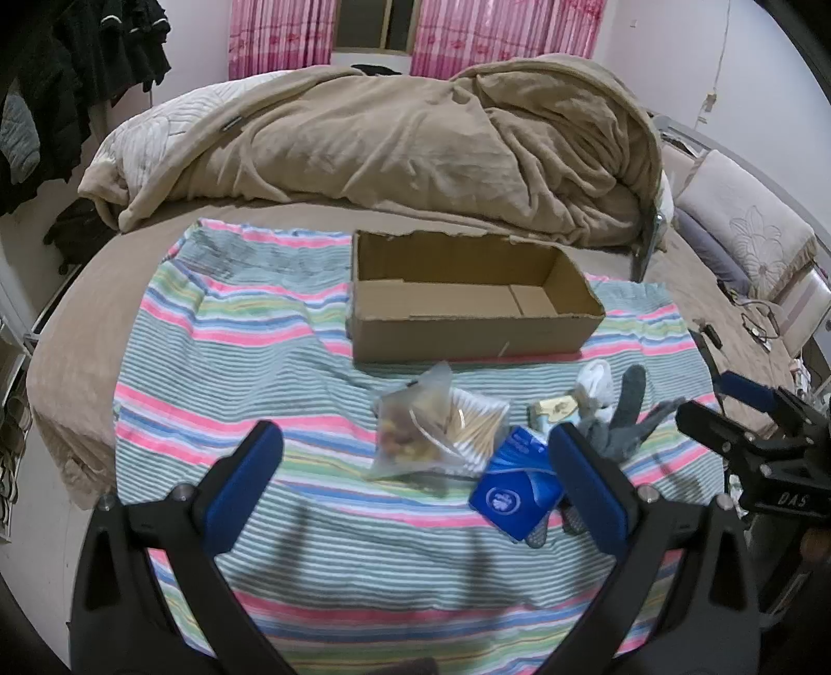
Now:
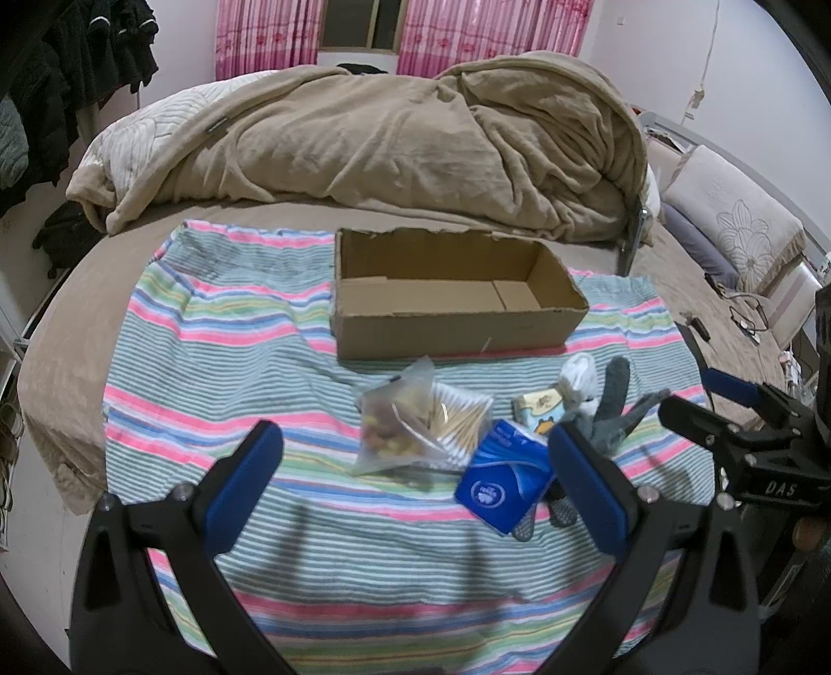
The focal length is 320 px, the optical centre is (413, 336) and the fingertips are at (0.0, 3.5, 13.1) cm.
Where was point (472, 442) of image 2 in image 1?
[488, 448]
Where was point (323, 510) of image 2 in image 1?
[337, 515]
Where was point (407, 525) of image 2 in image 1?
[423, 531]
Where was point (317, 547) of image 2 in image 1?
[329, 551]
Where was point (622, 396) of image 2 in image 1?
[638, 404]
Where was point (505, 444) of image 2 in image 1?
[522, 450]
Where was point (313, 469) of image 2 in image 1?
[328, 473]
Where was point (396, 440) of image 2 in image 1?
[413, 445]
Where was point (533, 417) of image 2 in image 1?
[549, 423]
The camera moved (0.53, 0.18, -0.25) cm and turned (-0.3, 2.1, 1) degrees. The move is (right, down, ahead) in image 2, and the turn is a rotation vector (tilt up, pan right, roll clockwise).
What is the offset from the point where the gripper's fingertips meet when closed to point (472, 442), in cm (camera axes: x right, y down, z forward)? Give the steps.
In image 1: (488, 448)
Lens distortion: small
Corrected for the turn = (488, 448) rotated by (0.3, -2.1, -1) degrees = (478, 444)
Disparity in x = 478 − 472 = 6 px, too small to triangulate
Depth ≈ 24.2 cm
Right of the camera ≈ 4.7 cm
Down from the camera ≈ 8.5 cm
From the fingertips = (right, down, depth) − fingertips = (4.7, 8.5, 24.2) − (0.0, 3.5, 13.1) = (4.7, 5.0, 11.1) cm
Between the fingers? no
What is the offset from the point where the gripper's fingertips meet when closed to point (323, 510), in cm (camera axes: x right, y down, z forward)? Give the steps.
In image 1: (337, 515)
Lens distortion: too large to triangulate
Depth ≈ 16.7 cm
Right of the camera ≈ -5.5 cm
Down from the camera ≈ 10.6 cm
From the fingertips = (right, down, depth) − fingertips = (-5.5, 10.6, 16.7) − (0.0, 3.5, 13.1) = (-5.5, 7.1, 3.6) cm
Between the fingers? no
